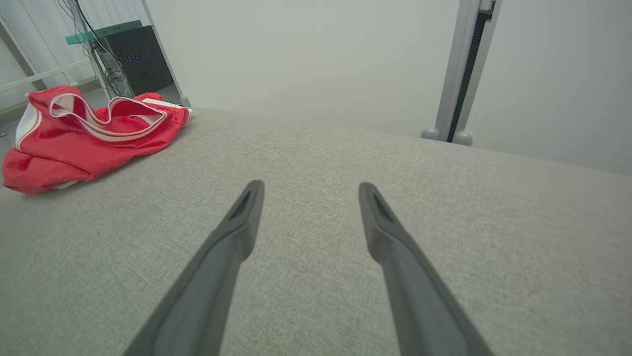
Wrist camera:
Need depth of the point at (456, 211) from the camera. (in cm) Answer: 21.1 cm, roughly.
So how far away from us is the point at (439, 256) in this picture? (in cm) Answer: The point at (439, 256) sits about 17.6 cm away.
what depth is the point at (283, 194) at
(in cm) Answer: About 24.9 cm from the camera.
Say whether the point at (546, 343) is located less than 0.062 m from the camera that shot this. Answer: no
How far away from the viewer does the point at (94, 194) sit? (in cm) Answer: 28.7 cm from the camera.
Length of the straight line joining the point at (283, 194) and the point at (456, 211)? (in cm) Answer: It's about 16.2 cm.
